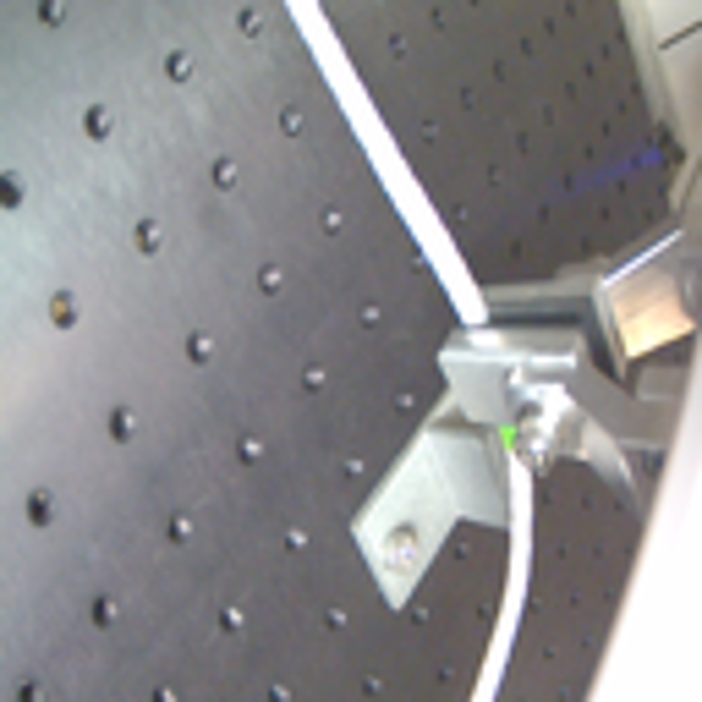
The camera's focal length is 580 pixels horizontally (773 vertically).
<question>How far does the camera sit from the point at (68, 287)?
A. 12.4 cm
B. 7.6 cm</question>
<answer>A</answer>
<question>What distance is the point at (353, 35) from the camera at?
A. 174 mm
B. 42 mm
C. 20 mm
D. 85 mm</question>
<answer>A</answer>
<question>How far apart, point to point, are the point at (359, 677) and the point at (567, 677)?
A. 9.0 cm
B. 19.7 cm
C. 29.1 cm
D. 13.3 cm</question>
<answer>D</answer>
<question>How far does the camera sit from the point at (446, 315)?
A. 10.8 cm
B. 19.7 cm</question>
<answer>B</answer>
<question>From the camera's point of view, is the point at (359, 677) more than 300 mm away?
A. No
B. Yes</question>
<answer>A</answer>
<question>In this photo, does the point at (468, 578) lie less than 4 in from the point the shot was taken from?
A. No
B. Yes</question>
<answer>A</answer>
